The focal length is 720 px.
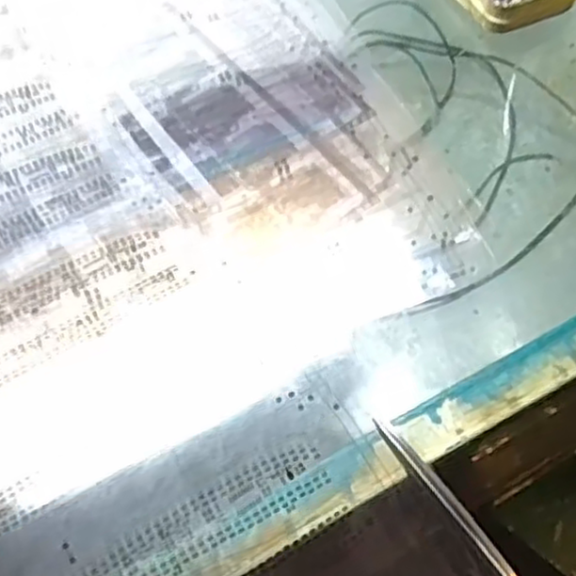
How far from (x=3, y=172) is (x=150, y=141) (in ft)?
0.238

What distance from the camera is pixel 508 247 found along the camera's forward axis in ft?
1.734

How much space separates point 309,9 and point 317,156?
0.389 ft

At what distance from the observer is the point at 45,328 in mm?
309

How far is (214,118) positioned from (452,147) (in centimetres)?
27.7

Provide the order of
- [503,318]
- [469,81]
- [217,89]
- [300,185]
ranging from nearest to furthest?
[300,185] → [217,89] → [503,318] → [469,81]

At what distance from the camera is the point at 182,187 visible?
35.0 cm

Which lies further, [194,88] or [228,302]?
[194,88]

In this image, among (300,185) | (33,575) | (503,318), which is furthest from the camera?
(503,318)

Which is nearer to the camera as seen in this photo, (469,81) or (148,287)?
(148,287)

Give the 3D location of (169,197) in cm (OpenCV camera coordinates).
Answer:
(-5.5, -4.3, 34.8)

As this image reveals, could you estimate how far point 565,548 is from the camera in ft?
3.263

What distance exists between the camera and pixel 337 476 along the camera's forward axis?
28.0cm

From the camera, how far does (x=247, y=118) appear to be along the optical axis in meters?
0.379

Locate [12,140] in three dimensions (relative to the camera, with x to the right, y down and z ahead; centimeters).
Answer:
(-13.9, -7.5, 38.3)

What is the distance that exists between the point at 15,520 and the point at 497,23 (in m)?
0.347

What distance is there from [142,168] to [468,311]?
0.256 m

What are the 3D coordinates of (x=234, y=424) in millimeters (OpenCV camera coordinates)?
(-21, 55, 290)

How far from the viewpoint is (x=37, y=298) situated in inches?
12.64

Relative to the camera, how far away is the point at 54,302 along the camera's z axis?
0.318m

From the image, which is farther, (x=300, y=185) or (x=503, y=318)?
(x=503, y=318)

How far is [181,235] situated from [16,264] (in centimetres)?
7.6

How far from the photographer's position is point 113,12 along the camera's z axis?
43.5 cm
